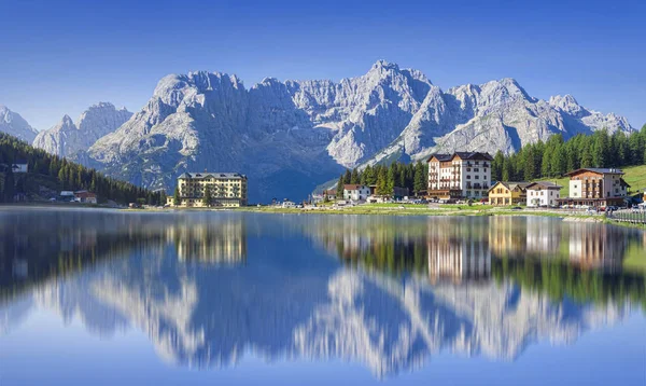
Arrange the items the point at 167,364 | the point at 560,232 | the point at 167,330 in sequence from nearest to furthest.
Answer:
1. the point at 167,364
2. the point at 167,330
3. the point at 560,232

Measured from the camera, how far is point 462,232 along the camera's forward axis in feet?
239

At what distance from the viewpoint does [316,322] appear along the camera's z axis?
2491 centimetres

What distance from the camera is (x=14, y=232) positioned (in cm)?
7044

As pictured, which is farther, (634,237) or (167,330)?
(634,237)

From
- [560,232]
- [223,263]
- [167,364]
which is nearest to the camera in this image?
[167,364]

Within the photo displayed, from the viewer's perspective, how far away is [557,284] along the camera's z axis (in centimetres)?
3228

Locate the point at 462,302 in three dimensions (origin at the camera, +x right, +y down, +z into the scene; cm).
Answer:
(668, 524, 2817)

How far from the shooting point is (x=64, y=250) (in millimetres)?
49188

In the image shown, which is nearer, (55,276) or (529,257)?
(55,276)

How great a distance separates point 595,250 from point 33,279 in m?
42.1

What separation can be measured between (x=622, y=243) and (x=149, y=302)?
152ft

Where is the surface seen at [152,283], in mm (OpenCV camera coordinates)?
(-9751, 5137, 33594)

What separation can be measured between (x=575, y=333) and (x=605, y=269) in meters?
17.3

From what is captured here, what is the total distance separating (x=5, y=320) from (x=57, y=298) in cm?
467

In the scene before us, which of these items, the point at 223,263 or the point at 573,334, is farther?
the point at 223,263

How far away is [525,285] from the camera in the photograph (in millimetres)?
32062

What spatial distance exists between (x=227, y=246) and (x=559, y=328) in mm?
37481

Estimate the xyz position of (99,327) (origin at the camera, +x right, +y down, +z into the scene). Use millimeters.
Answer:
(-9138, 5483, 24047)

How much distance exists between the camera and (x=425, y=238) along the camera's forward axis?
62375 mm

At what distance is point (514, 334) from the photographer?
22.8 metres

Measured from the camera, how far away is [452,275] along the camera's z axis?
118 feet

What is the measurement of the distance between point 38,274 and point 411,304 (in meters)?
22.9
